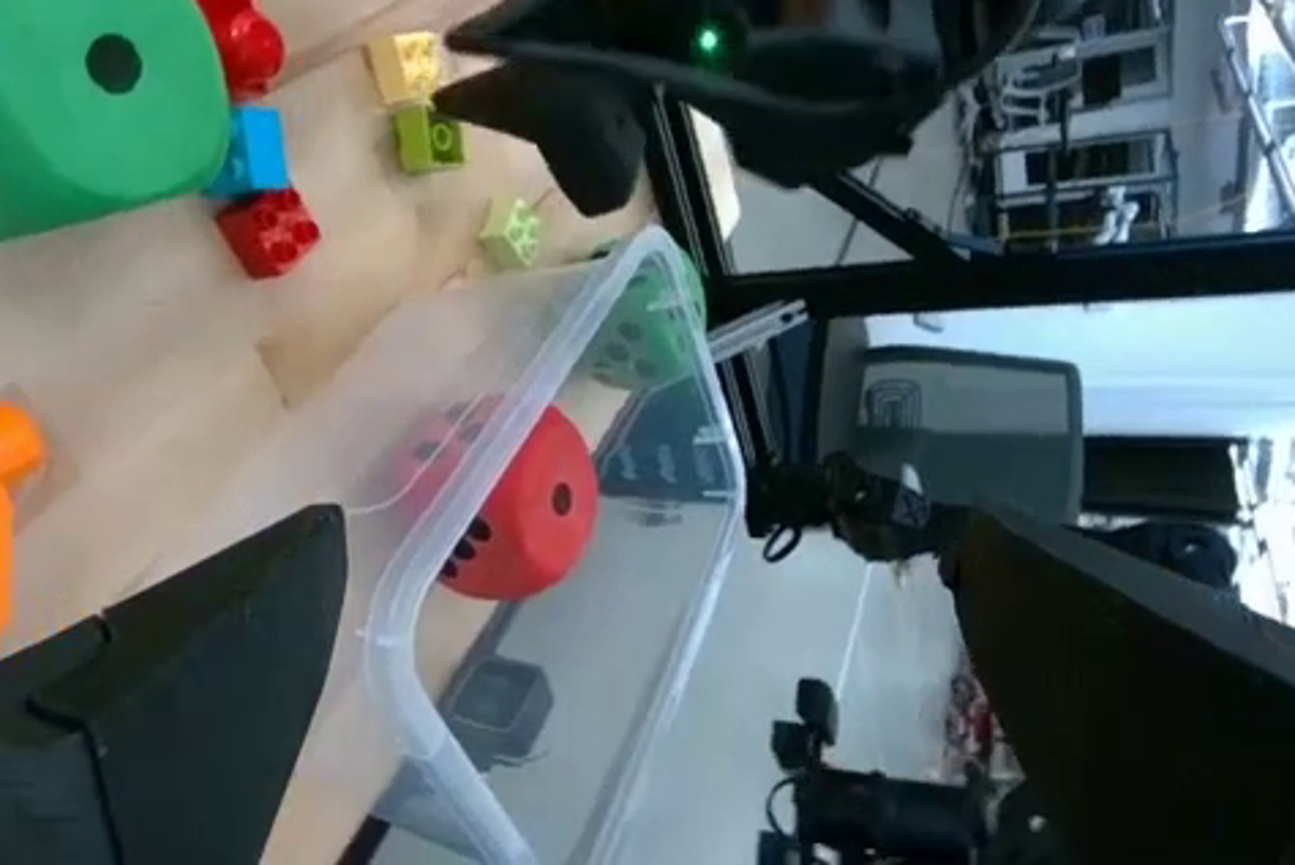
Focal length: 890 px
<question>If a bug swapped left and right in a detector, which object would it wrongly call the left one, the green die at 23,50 or the blue block at 252,173?</question>
<answer>the blue block</answer>
<question>Is the claim 'the blue block at 252,173 is nearer the camera than the green die at 23,50' true?</question>
<answer>no</answer>
<question>In image coordinates where x increases rightward, what sign, negative or positive, does the horizontal displacement from the blue block at 252,173 to the green die at 23,50 have?</question>
<answer>negative</answer>
<question>Counting pixel rows from the top of the image, which of the green die at 23,50 or the red block at 271,233 has the higher row index?</question>
<answer>the red block</answer>
